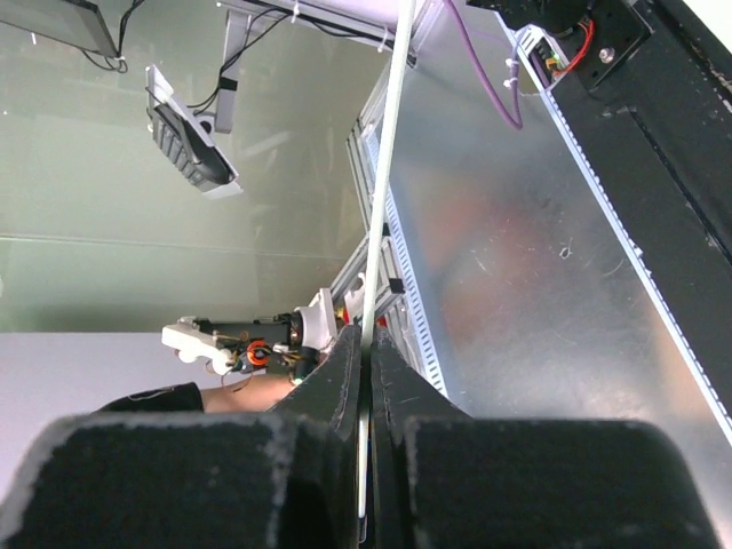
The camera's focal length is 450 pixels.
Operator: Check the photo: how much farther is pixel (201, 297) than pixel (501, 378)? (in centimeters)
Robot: 137 cm
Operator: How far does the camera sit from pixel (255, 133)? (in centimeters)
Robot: 129 cm
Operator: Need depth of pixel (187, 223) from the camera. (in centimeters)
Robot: 155 cm
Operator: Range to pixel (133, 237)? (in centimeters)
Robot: 153 cm
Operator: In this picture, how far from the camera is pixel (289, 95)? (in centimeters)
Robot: 120 cm
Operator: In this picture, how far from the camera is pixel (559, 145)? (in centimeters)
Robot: 51 cm
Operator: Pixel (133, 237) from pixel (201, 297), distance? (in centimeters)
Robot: 48 cm
